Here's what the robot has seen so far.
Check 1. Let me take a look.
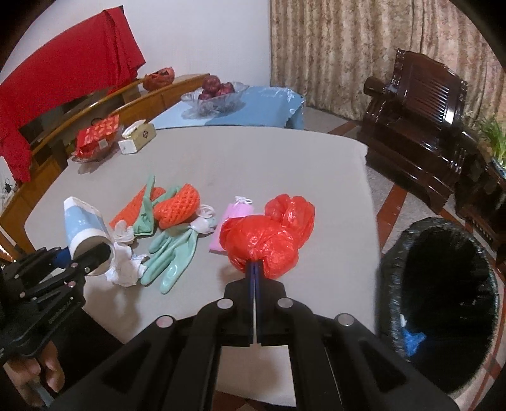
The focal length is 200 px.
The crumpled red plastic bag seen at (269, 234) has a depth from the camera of 13.7 cm.
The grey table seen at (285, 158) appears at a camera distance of 43.3 cm.
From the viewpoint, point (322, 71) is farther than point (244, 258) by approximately 151.0 cm.
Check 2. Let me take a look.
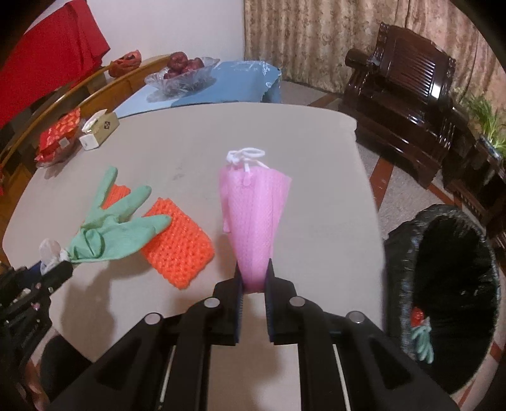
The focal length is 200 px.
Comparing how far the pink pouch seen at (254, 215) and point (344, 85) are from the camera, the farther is point (344, 85).
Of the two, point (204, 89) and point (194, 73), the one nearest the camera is point (194, 73).
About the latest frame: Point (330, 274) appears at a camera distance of 21.1 cm.
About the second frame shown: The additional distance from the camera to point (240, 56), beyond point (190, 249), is 166.3 cm.
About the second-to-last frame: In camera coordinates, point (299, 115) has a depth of 101.4 cm.
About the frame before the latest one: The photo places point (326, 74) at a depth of 165.1 cm.
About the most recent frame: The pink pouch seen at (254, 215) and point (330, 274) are 15.3 cm apart.
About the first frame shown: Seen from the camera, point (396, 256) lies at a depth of 22.0 cm.
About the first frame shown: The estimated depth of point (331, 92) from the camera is 176.3 cm.
